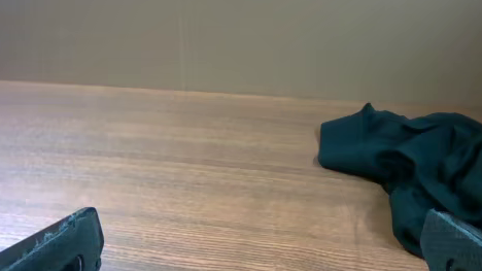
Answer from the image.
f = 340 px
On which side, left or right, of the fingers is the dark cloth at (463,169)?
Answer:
Right for the dark cloth.
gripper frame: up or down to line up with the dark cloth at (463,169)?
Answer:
You'd move down.
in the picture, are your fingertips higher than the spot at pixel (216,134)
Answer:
No.
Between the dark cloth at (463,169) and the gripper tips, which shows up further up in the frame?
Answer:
The dark cloth at (463,169) is further up in the frame.
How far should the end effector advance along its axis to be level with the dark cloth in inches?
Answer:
8.5 inches in the pointing direction.
